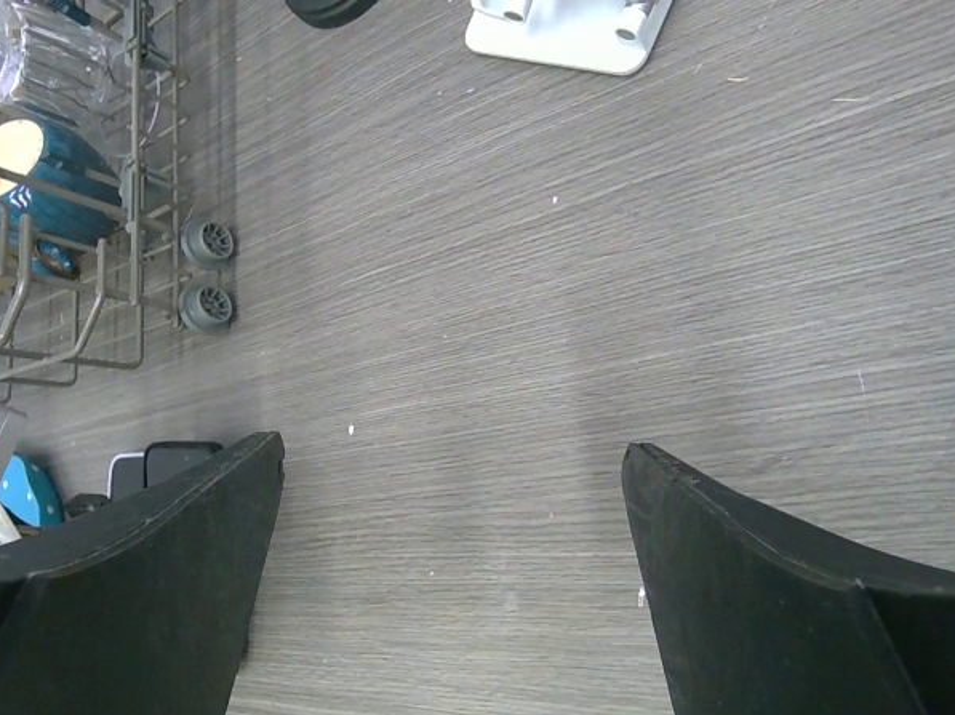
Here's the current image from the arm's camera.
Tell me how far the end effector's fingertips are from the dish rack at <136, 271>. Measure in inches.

12.1 in

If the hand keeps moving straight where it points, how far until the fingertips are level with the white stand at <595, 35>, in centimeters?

24.3 cm

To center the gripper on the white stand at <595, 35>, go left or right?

right

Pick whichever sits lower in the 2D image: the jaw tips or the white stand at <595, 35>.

the jaw tips

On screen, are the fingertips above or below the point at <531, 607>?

above

